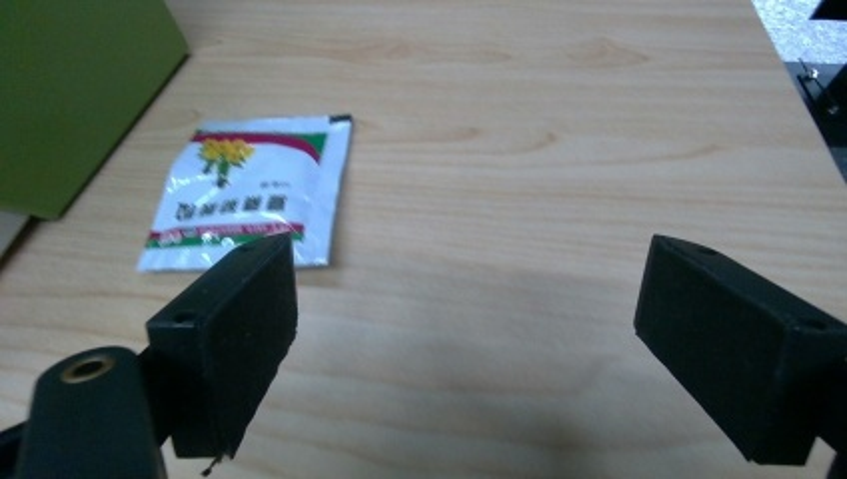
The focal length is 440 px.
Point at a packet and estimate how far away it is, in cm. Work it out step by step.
Pixel: (254, 180)
Edge pixels: (162, 196), (338, 190)
Size in the image = √((338 − 162)² + (196 − 190)²) = 176 px
Physical size ≈ 6.7 cm
Distance = focal length × physical size / size in the image = 440 × 6.7 / 176 = 16.8 cm
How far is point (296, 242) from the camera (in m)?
0.150
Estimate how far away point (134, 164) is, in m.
0.191
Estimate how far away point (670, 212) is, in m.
0.160
